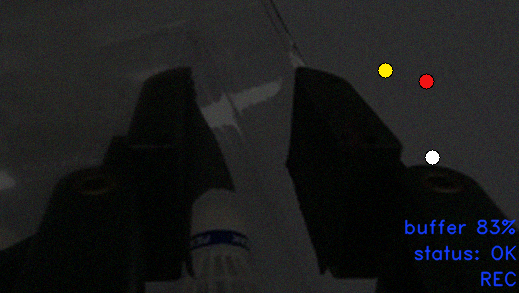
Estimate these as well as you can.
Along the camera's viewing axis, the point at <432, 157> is 25 centimeters out.
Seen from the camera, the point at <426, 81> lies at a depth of 27 centimeters.
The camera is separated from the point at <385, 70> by 26 centimeters.
